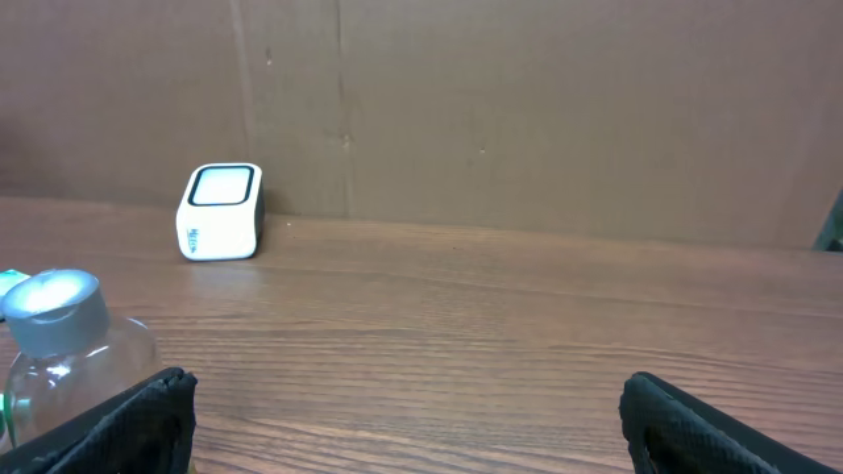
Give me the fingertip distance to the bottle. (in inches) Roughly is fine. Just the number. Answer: 6
